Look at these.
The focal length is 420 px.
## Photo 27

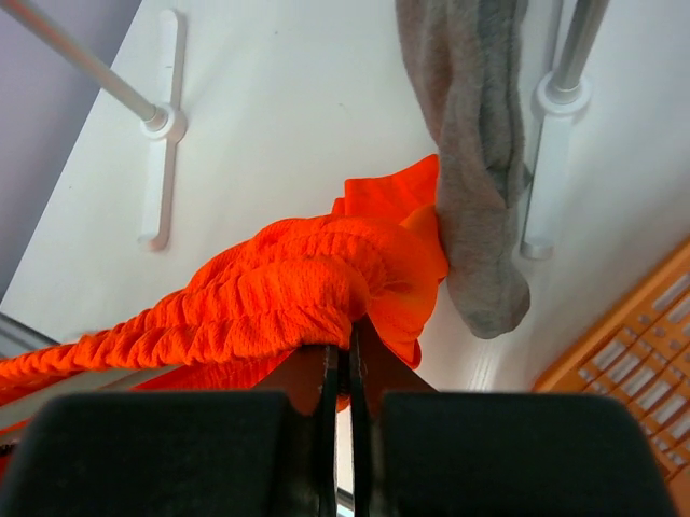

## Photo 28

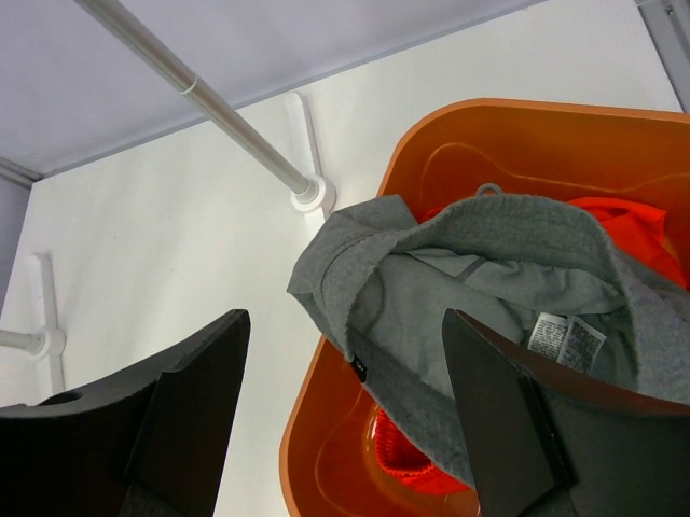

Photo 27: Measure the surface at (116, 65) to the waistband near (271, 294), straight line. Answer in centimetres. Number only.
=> 70.4
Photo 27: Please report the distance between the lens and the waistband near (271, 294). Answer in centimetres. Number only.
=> 13.1
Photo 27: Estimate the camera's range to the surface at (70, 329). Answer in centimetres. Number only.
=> 57.8
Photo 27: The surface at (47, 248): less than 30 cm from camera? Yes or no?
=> No
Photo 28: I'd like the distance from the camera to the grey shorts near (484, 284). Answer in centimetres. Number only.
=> 31.7
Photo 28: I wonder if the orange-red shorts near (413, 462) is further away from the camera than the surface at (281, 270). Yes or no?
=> No
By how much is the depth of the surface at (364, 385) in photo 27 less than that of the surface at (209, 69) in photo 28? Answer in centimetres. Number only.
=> 58.9
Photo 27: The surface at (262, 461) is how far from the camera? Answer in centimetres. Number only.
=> 3.2
